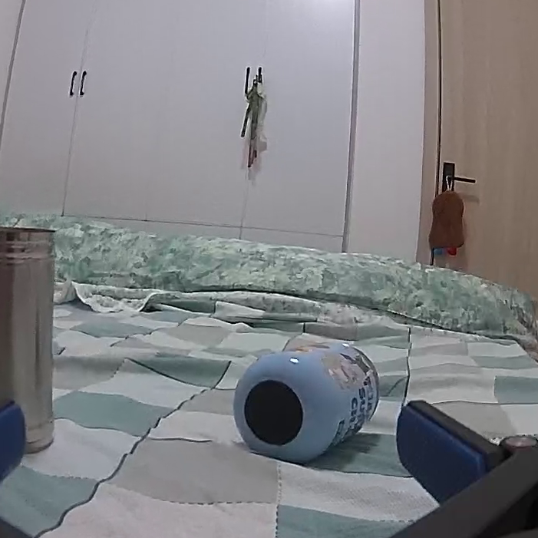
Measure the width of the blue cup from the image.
3.1 inches.
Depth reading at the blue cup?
14.5 inches.
